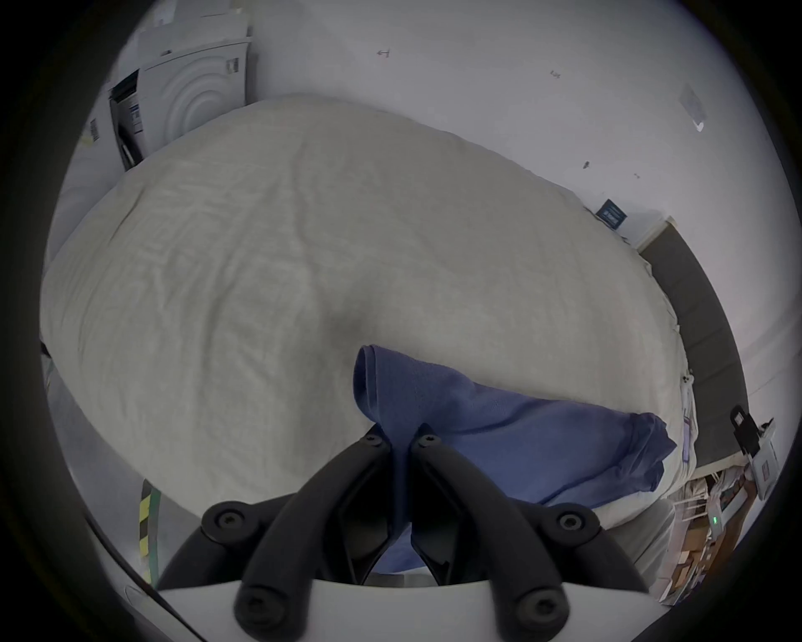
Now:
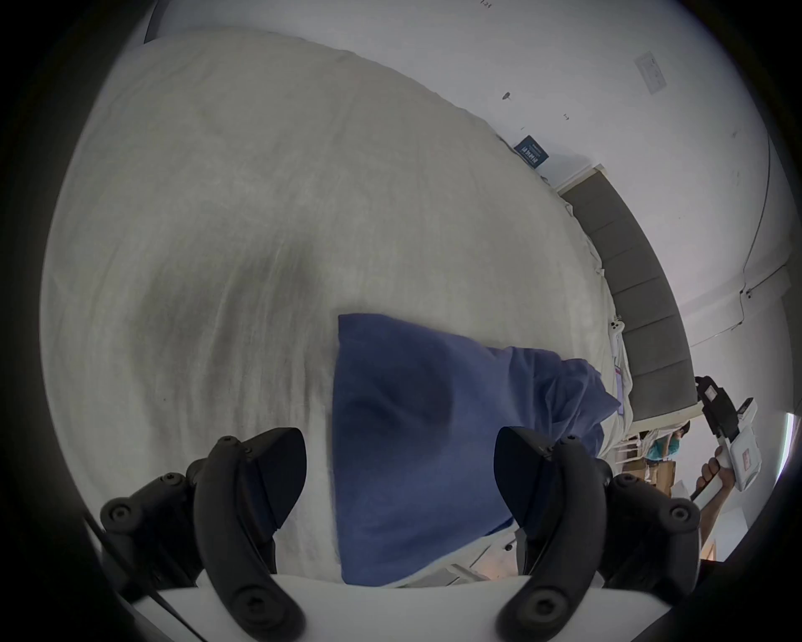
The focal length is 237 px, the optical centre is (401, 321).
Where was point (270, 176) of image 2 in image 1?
[490, 310]
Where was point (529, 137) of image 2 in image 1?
[608, 200]
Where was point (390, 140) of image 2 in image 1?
[534, 263]
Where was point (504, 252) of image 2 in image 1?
[603, 340]
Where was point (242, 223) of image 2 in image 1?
[488, 345]
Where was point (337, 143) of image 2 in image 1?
[511, 276]
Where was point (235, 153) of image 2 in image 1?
[464, 289]
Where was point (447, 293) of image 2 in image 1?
[576, 378]
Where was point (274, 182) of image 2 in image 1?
[494, 315]
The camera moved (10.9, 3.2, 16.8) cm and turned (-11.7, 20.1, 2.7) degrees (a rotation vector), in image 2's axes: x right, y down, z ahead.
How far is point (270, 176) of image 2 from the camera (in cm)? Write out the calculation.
Same point in image 1: (490, 310)
Lens distortion: too large to triangulate
Depth by eye ≈ 14.3 cm
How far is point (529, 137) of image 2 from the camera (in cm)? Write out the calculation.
Same point in image 1: (608, 200)
Lens distortion: too large to triangulate
Depth by eye ≈ 77.3 cm
